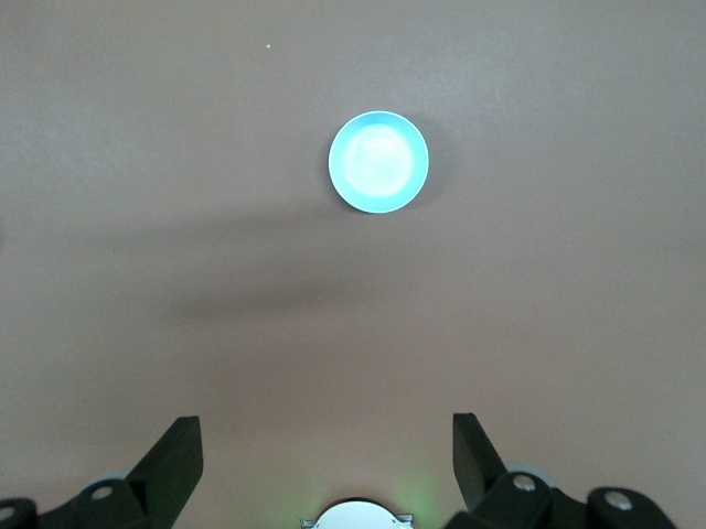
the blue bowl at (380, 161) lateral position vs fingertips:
Right: 46 mm.
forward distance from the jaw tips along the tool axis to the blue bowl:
402 mm.
